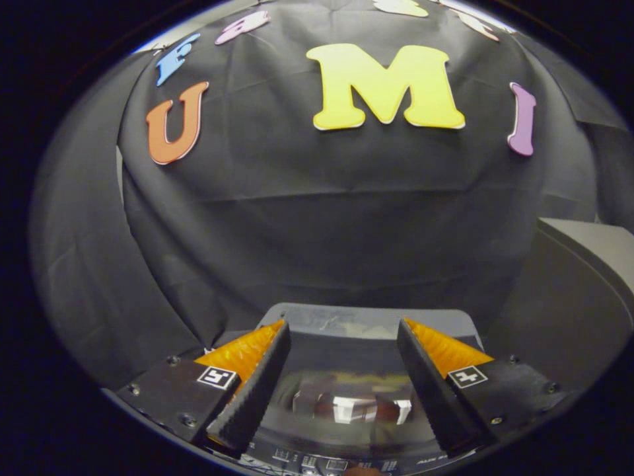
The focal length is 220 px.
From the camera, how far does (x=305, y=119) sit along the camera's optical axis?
443mm

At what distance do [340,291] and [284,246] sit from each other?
8.75 inches

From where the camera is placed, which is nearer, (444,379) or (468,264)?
(444,379)

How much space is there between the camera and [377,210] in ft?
1.631

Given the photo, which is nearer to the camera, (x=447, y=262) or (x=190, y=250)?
(x=447, y=262)

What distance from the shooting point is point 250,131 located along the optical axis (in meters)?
0.482

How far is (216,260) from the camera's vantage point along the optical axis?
2.254 feet

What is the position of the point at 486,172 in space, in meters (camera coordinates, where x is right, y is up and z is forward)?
(0.404, 0.194, 0.386)

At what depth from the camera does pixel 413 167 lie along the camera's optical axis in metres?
0.430

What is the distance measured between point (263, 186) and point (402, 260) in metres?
0.427

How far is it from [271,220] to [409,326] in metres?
0.505

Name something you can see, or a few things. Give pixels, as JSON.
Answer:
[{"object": "washing machine", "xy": [367, 324]}]

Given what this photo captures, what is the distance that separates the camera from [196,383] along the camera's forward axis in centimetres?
5.7

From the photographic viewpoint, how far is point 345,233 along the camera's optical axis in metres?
0.542

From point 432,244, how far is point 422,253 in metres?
0.037

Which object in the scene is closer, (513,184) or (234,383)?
(234,383)

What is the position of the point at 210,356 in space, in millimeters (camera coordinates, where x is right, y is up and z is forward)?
(-60, -70, 88)

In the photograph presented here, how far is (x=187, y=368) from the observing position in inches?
2.64
